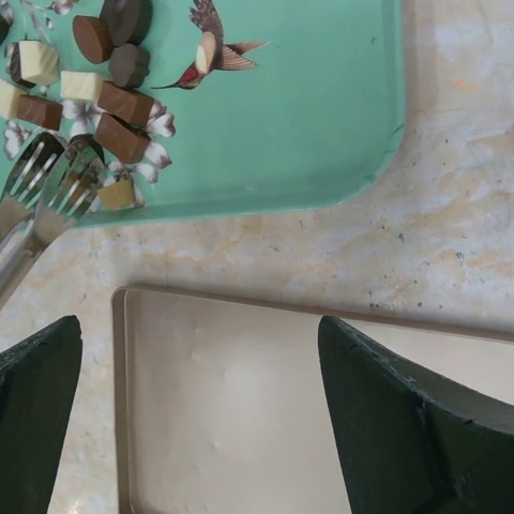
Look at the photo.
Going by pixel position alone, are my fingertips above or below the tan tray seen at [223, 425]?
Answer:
above
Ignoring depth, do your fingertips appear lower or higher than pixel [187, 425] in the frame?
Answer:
higher
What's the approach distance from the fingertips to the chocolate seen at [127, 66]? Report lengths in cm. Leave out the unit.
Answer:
20.8
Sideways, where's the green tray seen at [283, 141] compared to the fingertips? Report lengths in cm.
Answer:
4.6 right
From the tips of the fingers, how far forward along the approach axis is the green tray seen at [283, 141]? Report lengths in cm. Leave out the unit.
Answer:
14.6
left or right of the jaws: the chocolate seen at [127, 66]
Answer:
left
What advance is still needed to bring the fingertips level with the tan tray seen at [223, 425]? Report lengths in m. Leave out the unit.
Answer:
0.039
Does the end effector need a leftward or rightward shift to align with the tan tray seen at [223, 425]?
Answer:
right
